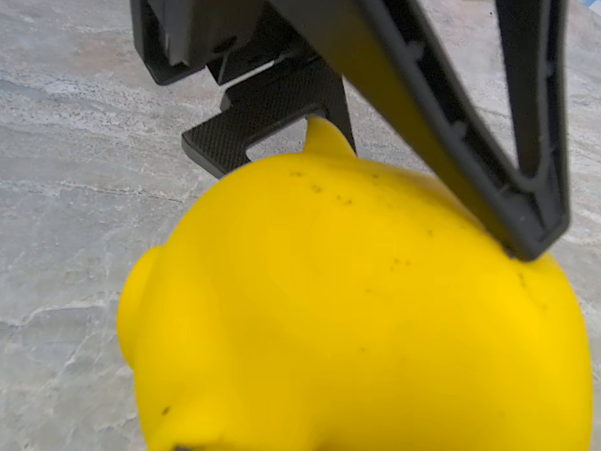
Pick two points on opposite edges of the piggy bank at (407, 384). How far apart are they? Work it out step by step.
True size ≈ 8.8 cm
Endpoints: (148, 446), (587, 342)
Size in the image = √((587 − 148)² + (446 − 342)²) = 451 px
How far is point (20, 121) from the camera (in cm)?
22.6
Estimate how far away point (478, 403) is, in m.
0.08
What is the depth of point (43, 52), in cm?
26.6
